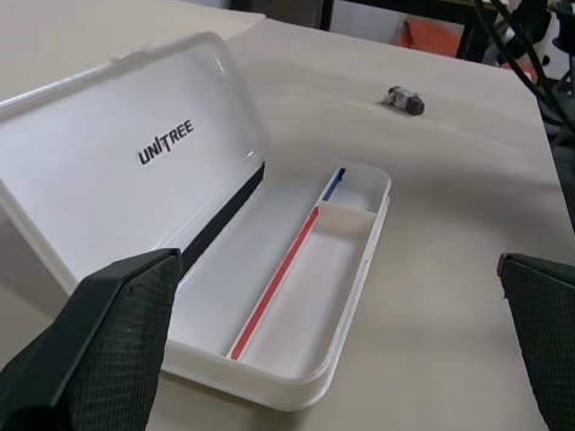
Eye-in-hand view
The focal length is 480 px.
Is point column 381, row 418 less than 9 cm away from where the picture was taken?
no

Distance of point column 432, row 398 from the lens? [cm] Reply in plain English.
Seen from the camera, point column 432, row 398 lies at a depth of 18.7 cm.

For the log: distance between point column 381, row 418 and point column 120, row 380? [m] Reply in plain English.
The vector from point column 381, row 418 to point column 120, row 380 has a length of 0.134 m.

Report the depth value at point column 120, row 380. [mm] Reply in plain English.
The estimated depth of point column 120, row 380 from the camera is 71 mm.

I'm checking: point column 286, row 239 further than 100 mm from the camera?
yes

